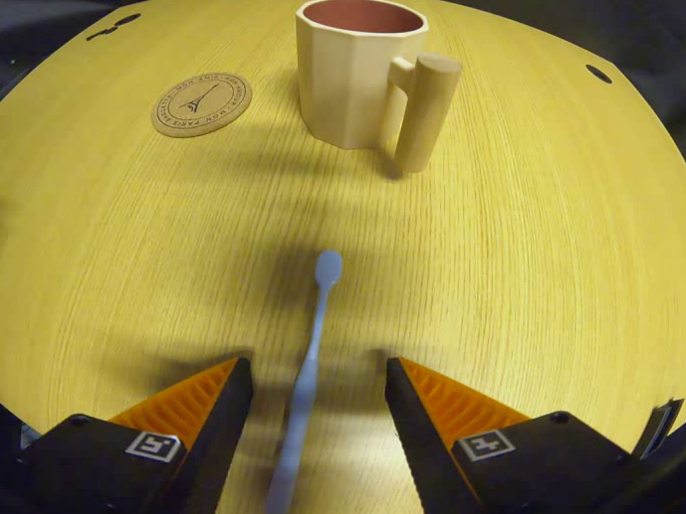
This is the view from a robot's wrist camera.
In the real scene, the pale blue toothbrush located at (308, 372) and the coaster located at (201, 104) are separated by 9 in, point to point.
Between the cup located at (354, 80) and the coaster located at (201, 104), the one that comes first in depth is the cup.
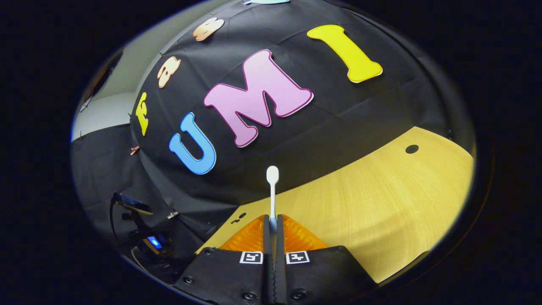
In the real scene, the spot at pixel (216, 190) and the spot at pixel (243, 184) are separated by 8 in, point to point.
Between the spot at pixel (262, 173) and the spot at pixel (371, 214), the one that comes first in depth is the spot at pixel (371, 214).
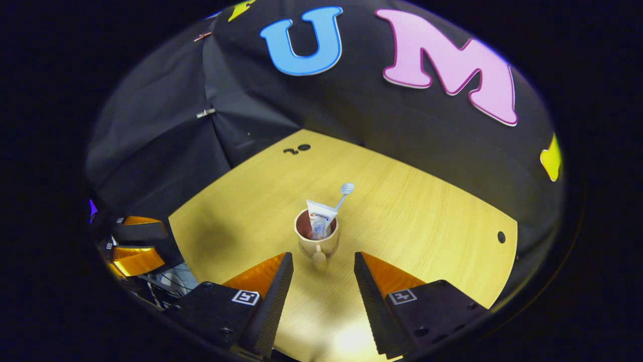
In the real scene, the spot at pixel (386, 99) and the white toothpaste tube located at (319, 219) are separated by 15 in, point to point.
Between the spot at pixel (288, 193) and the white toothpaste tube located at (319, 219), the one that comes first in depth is the white toothpaste tube located at (319, 219).
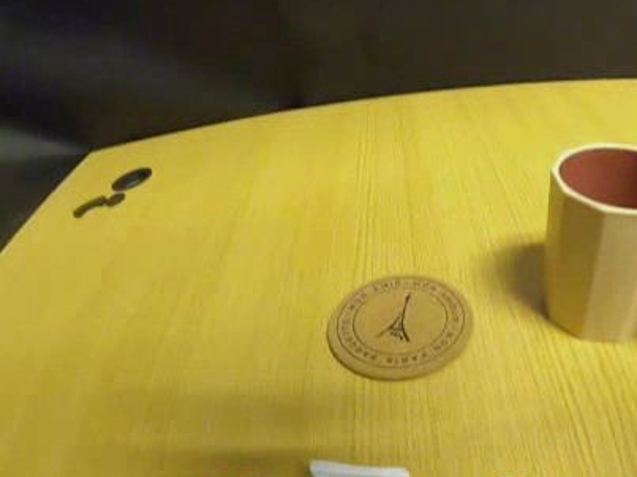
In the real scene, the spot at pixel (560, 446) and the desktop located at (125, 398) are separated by 10 in, point to point.
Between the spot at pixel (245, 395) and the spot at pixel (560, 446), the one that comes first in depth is the spot at pixel (560, 446).
